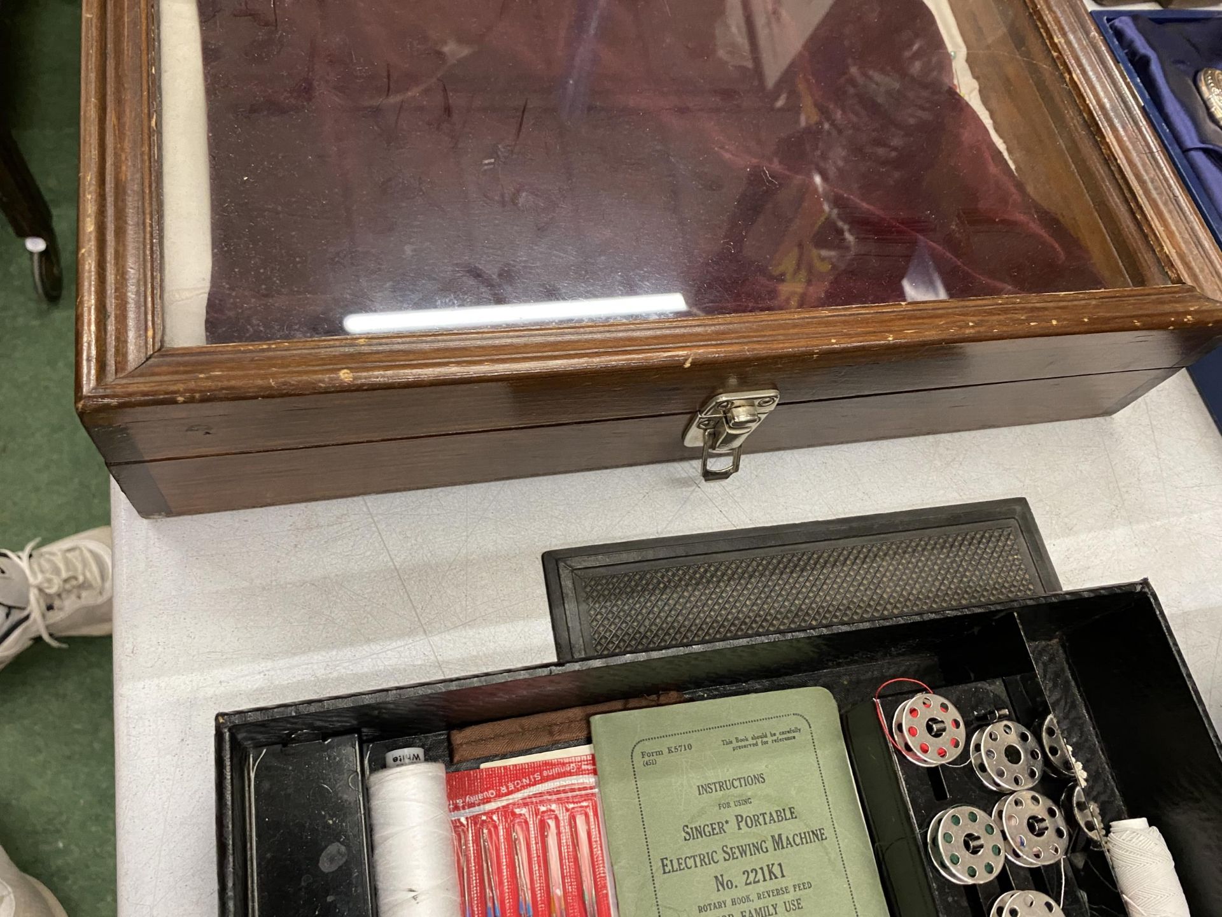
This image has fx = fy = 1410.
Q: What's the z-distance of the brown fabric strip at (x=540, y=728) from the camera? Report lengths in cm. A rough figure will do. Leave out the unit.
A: 41
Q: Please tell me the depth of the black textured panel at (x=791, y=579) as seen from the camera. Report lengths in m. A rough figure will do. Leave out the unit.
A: 0.46
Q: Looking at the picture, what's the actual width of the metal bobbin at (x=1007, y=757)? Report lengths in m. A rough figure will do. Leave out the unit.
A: 0.02
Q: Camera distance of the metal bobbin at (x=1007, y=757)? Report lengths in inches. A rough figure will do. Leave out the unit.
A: 16
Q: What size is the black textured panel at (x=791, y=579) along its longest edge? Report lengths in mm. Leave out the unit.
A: 158
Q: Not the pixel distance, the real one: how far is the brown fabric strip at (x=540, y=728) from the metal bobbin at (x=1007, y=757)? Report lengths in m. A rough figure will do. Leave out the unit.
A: 0.14
